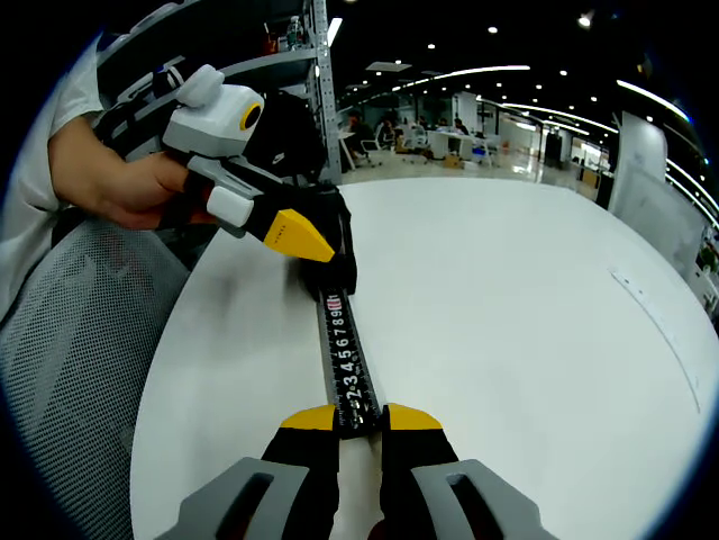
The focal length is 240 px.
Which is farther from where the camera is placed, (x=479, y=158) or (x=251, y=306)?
(x=479, y=158)

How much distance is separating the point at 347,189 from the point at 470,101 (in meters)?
5.897

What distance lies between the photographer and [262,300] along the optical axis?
0.221 meters

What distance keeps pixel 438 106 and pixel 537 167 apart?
2.692 metres

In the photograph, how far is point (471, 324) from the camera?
0.177 m

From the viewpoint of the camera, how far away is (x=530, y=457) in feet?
0.280

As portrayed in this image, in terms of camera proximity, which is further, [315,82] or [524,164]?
[524,164]

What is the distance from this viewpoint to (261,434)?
11.7 cm

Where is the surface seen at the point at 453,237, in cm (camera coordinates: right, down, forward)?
(11.7, -6.2, 29.1)

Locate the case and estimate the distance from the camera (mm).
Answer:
(344, 272), 203 mm

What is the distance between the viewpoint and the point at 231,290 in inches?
9.44

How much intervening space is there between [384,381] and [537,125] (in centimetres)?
639.6

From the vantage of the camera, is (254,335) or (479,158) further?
(479,158)

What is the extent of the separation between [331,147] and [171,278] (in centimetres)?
87.0

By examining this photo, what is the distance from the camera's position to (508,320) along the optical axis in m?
0.174

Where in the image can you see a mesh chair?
(79,371)

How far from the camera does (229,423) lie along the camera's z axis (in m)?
0.121

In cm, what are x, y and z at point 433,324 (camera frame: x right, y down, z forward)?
(5.5, 3.1, 18.2)

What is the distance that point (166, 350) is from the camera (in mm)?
170
